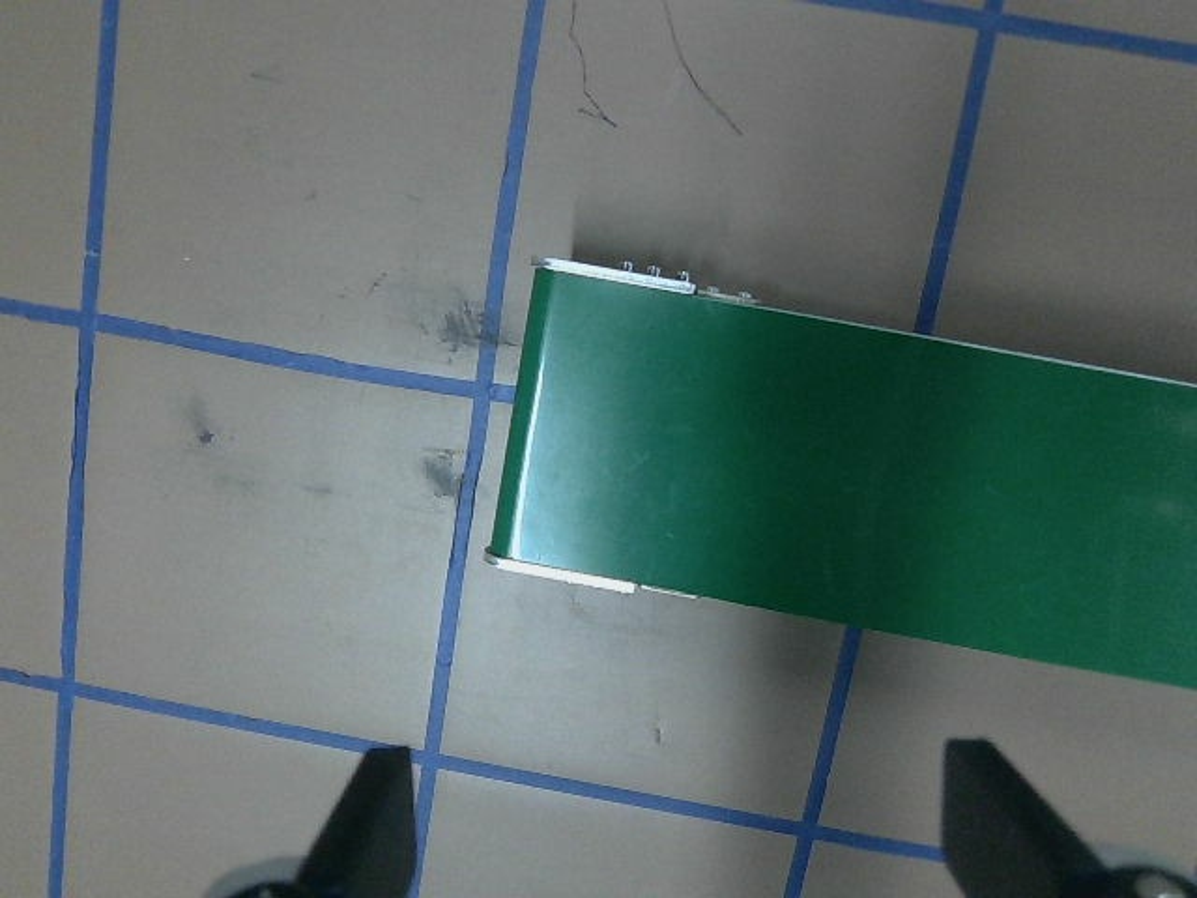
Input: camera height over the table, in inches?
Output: 19.6
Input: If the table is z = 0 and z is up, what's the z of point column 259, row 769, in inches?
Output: 0.0
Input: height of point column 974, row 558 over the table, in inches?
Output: 2.9
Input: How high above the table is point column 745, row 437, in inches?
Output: 2.8
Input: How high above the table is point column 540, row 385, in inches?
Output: 2.8
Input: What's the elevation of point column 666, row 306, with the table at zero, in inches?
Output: 2.7
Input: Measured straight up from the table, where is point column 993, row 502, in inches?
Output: 2.9
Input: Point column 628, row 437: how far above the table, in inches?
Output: 2.8
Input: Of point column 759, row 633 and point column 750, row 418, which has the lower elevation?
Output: point column 759, row 633
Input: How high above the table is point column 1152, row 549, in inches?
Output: 2.9
